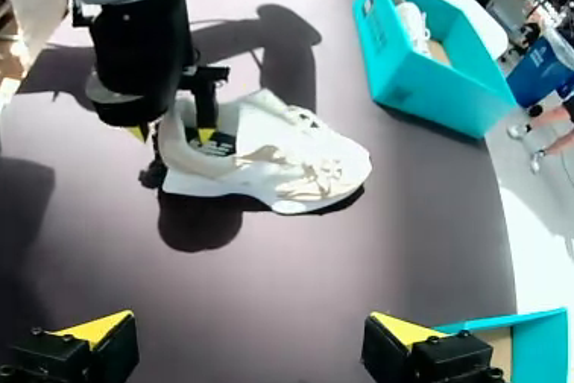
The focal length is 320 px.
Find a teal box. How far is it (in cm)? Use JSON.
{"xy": [465, 98], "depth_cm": 49.3}
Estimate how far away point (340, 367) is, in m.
0.356
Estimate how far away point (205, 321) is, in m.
0.352
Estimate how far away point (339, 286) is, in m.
0.400
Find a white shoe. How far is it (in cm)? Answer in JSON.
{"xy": [272, 154], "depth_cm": 34.4}
